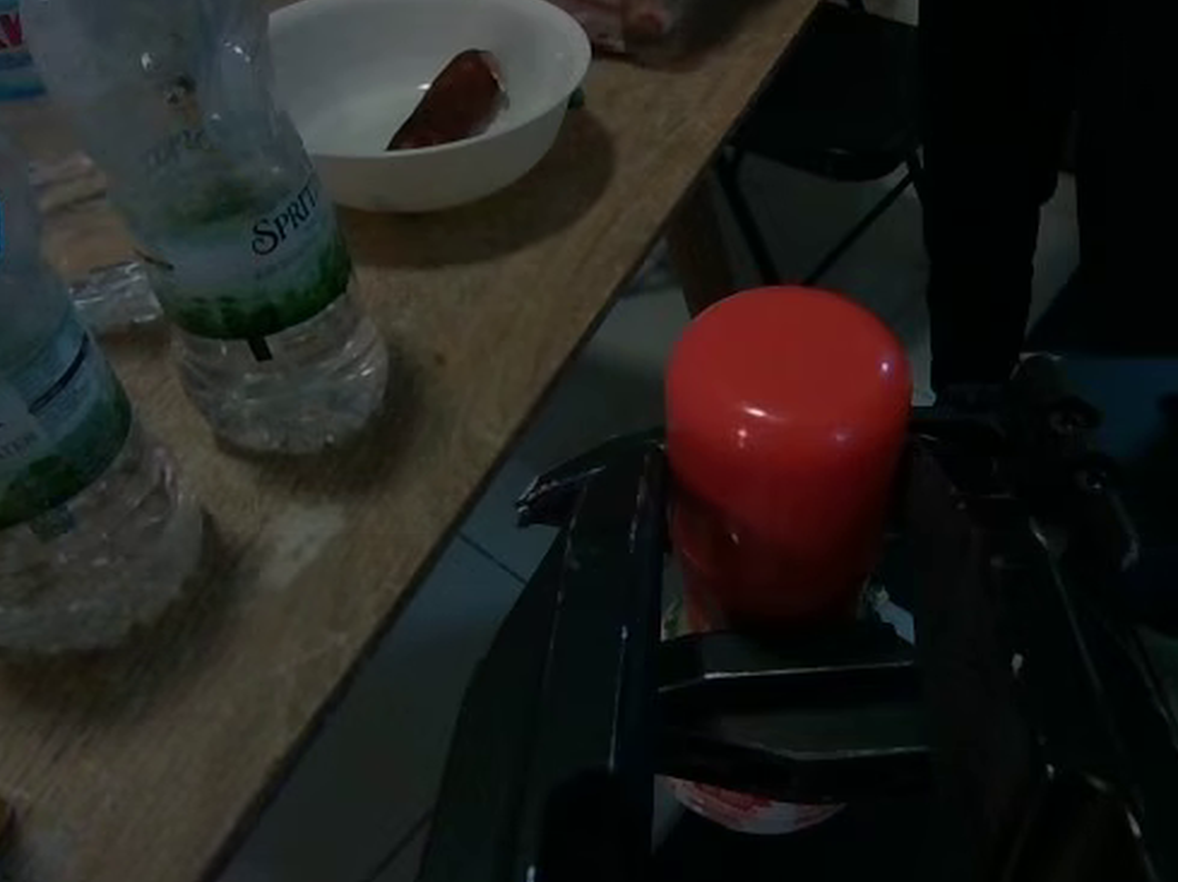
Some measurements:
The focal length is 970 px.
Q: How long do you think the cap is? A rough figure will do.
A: Approx. 4 centimeters
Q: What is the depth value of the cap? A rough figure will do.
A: Approx. 10 centimeters
